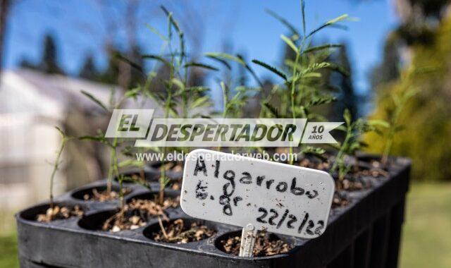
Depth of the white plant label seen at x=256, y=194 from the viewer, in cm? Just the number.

45.1

